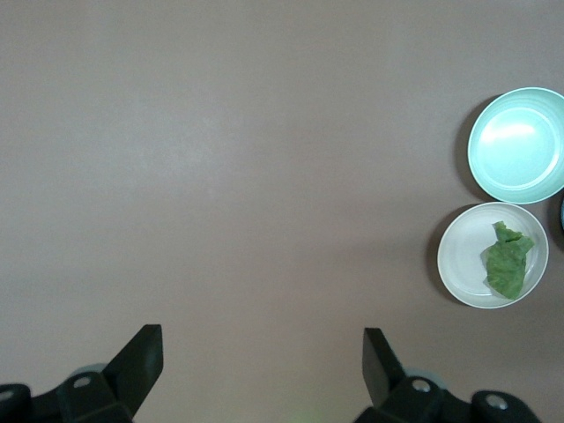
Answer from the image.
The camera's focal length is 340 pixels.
Q1. What is the depth value of the table at pixel (262, 352)?
A1. Around 67.0 centimetres

Q2. Say whether the lettuce is located less than 30 centimetres from the camera that shot this. Reply YES or NO.
A2. NO

